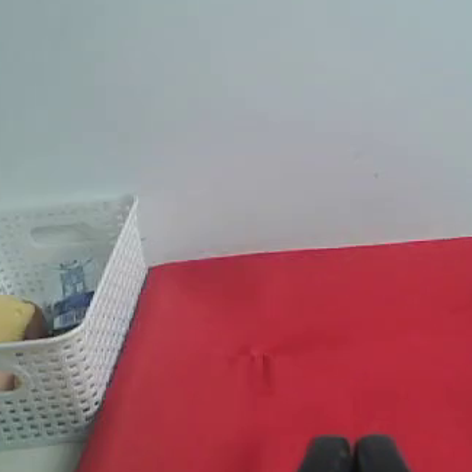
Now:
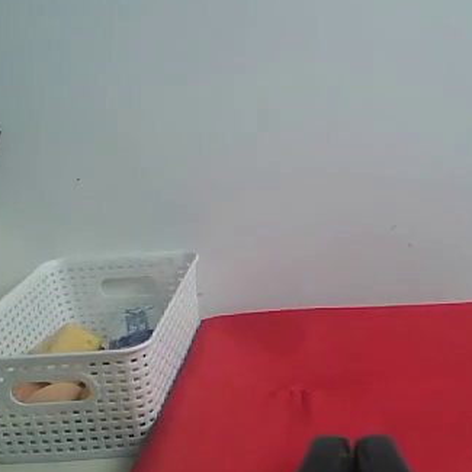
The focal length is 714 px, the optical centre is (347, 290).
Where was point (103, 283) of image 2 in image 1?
[33, 232]
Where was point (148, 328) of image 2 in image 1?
[87, 291]
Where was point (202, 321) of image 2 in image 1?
[149, 270]
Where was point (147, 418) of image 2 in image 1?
[91, 403]
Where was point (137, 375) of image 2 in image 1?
[72, 362]
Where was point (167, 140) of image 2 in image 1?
[88, 67]
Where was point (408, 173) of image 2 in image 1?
[372, 96]
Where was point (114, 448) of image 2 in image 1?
[57, 434]
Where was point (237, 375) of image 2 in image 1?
[191, 338]
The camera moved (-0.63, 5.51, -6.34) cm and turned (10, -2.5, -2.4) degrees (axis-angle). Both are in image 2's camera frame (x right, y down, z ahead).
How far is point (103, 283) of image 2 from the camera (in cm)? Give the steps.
Same point in image 1: (33, 232)
Lens distortion: small
With the camera's turn undone = (33, 232) rotated by (-10, 2.5, 2.4) degrees = (70, 345)
Disparity in y = 345 - 283 = 62 px
Pixels from centre = 345 - 290 = 55 px
Depth = (focal length * move down - pixels from centre * move ahead) / disparity = (714 * 5.51 - 55 * (-6.34)) / 62 = (3934.14 - (-348.7)) / 62 = 4282.84 / 62 = 69.1 cm
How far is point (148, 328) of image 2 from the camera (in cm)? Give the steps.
Same point in image 1: (87, 291)
Lens distortion: small
With the camera's turn undone = (87, 291) rotated by (-10, 2.5, 2.4) degrees = (116, 406)
Disparity in y = 406 - 328 = 78 px
Pixels from centre = 406 - 290 = 116 px
Depth = (focal length * move down - pixels from centre * move ahead) / disparity = (714 * 5.51 - 116 * (-6.34)) / 78 = (3934.14 - (-735.44)) / 78 = 4669.58 / 78 = 59.9 cm
